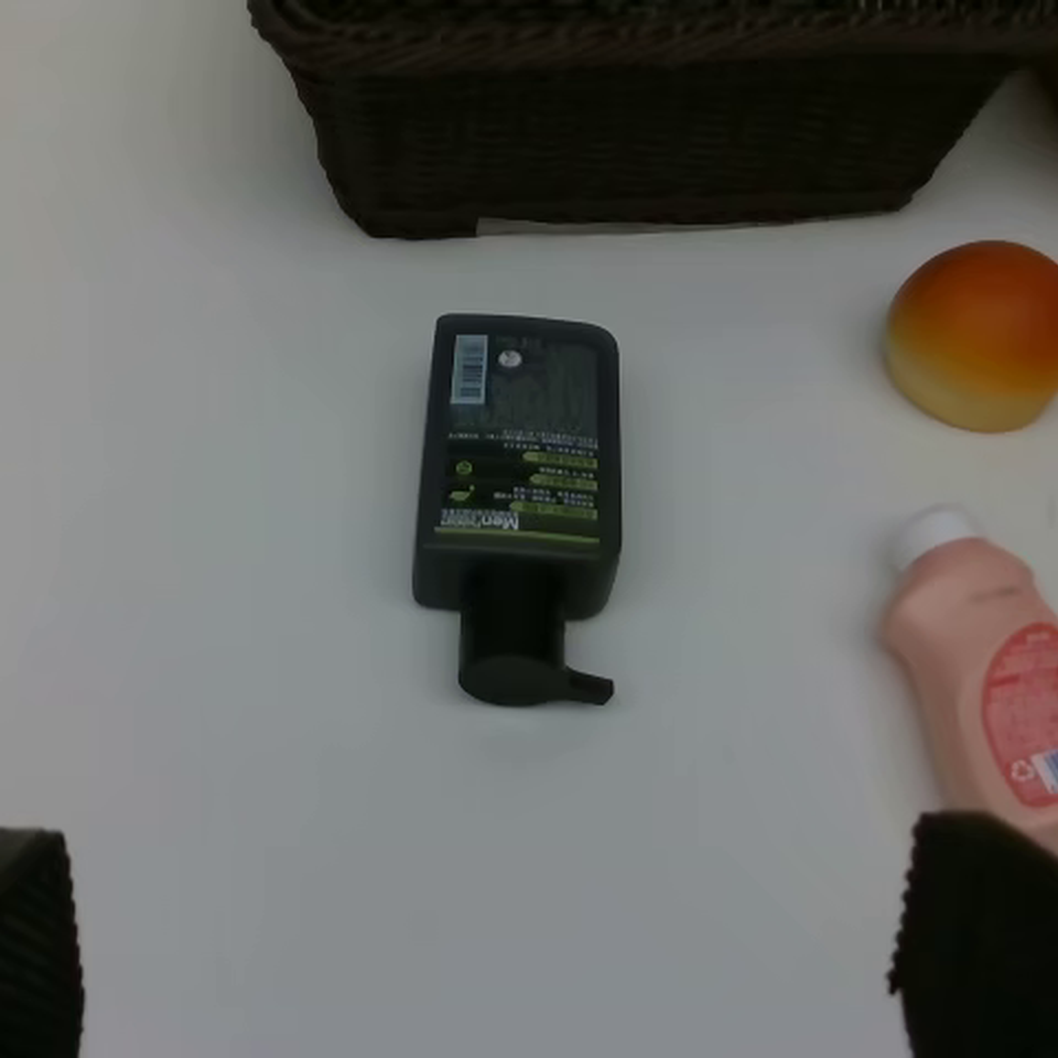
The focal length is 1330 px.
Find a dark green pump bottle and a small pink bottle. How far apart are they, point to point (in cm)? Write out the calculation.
Dark green pump bottle: at (519, 477), depth ≈ 41.7 cm
Small pink bottle: at (1021, 693), depth ≈ 38.5 cm
Offset in the image plane ≈ 15.5 cm
Depth offset = 41.7 - 38.5 = 3.2 cm
Distance = √(offset in the image plane² + depth offset²) = √(15.5² + 3.2²) = 15.8 cm
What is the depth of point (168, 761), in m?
0.39
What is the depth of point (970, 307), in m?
0.46
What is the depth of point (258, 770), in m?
0.39
